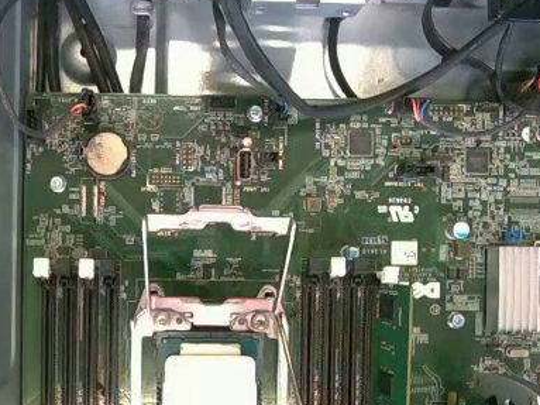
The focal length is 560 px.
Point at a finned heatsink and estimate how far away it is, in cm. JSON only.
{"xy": [536, 292], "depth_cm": 26.4}
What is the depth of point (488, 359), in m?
0.274
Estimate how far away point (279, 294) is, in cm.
26.8
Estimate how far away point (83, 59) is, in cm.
28.3
